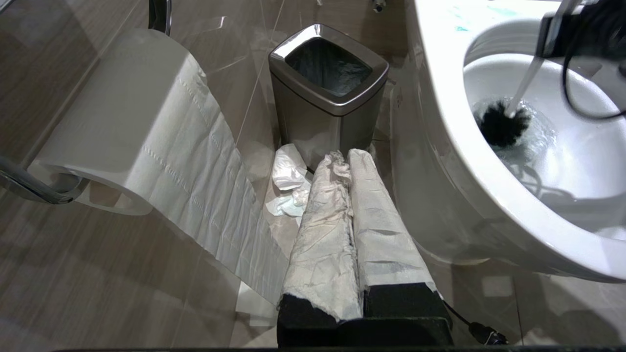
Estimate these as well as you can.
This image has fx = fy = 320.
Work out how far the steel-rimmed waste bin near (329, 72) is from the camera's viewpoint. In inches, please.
30.0 inches
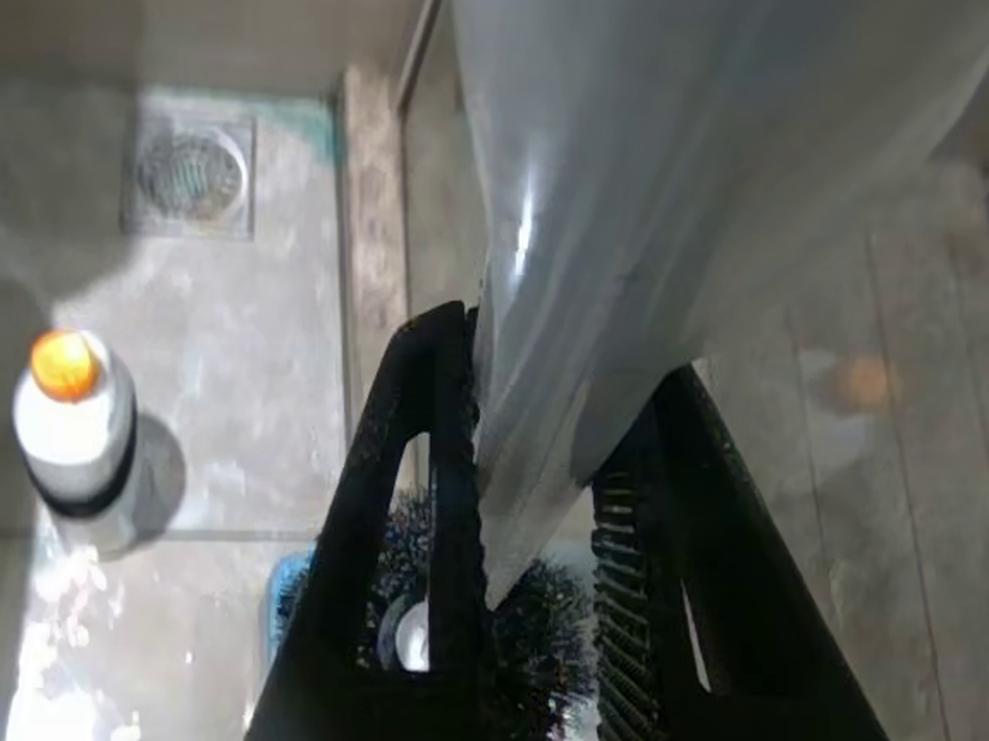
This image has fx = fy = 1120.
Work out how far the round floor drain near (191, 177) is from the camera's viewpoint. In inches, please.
34.8 inches
